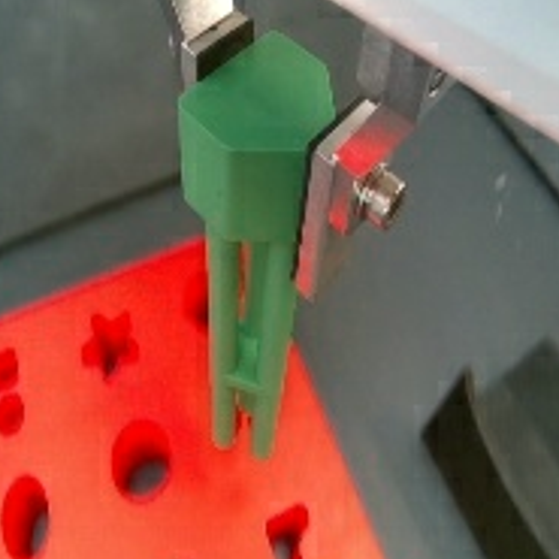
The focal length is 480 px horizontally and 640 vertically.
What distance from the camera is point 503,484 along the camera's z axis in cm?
28.7

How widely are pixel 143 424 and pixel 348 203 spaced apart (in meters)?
0.218

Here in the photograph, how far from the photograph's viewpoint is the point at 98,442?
0.898ft

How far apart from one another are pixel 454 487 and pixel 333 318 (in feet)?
0.421

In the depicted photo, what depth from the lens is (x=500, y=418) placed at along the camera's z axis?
0.360 meters

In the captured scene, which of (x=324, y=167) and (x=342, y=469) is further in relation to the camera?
(x=342, y=469)

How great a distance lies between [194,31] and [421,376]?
0.985 feet

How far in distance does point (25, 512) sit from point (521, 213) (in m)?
0.455

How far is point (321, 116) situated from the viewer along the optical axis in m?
0.126

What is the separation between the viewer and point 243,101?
0.126 m

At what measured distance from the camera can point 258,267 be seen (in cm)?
16.7

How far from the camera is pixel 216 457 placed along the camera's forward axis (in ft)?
0.913

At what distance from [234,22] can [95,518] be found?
0.216 metres

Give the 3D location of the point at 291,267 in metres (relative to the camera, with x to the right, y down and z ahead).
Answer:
(0.003, -0.003, 0.143)

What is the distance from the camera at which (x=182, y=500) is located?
265 millimetres

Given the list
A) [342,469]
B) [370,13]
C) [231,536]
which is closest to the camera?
[370,13]

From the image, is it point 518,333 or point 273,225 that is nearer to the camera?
point 273,225

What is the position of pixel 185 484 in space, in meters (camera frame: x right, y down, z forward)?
(-0.055, 0.090, 0.269)

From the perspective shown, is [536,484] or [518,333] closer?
[536,484]

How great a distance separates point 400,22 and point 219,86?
6.3 centimetres

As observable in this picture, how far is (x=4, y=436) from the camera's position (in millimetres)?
268

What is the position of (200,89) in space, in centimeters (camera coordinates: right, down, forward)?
(-2.1, -3.8, 12.7)

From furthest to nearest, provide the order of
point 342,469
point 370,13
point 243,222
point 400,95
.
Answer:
point 342,469
point 243,222
point 400,95
point 370,13
